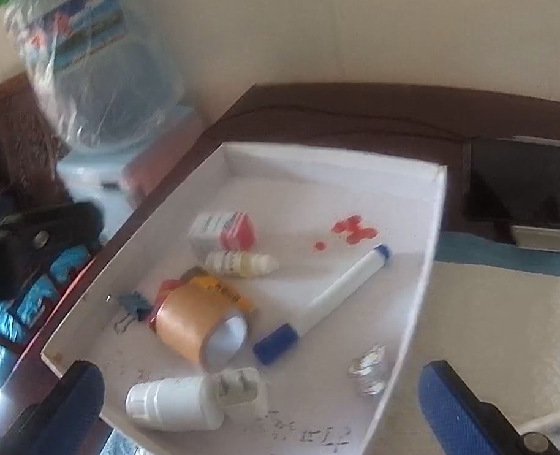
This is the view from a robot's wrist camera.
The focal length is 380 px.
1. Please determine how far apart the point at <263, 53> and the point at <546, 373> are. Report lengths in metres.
approximately 0.673 meters
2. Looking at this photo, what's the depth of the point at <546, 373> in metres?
approximately 0.199 meters
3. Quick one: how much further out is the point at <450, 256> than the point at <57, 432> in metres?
approximately 0.225 meters
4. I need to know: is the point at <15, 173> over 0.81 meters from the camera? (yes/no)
yes
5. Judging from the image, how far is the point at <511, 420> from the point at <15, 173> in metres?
approximately 1.501 meters
